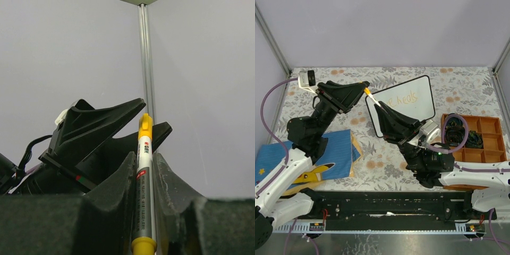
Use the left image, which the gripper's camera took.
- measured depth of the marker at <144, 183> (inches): 5
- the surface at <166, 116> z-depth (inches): 35
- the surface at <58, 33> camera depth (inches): 28
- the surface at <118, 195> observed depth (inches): 3
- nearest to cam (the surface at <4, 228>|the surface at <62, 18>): surface at <4, 228>
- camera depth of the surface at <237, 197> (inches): 28
